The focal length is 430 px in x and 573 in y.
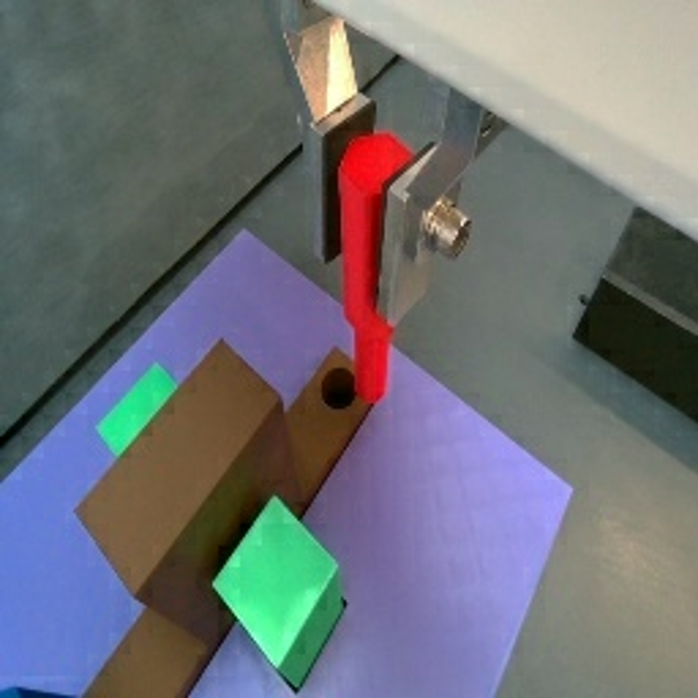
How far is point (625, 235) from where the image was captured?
1.043 ft

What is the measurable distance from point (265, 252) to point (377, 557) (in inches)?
6.37

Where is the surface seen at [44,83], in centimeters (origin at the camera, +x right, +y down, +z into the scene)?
(-20.6, -14.1, 29.5)

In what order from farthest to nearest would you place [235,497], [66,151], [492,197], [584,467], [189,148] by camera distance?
[492,197] → [189,148] → [66,151] → [584,467] → [235,497]

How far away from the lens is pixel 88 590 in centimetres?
19.2

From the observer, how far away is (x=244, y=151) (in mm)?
377

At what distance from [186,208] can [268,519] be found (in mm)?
262

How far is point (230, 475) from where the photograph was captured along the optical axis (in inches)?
5.20

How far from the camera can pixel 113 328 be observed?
32.7 centimetres

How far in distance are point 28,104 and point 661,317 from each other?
16.70 inches

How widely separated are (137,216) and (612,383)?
0.36 metres

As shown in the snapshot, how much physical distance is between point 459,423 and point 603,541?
108mm

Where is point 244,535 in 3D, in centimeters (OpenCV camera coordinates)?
(-3.6, 5.1, 15.8)

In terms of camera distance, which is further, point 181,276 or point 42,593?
point 181,276

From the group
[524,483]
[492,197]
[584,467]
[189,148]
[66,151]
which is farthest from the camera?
[492,197]

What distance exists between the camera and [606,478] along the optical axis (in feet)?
0.86

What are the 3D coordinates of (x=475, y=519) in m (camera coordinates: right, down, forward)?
(0.063, 0.059, 0.200)

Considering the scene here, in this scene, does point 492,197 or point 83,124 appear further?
point 492,197

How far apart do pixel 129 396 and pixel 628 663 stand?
0.856 feet

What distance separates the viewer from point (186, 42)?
347mm

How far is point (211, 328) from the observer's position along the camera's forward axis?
255mm

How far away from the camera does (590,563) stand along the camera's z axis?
0.788ft
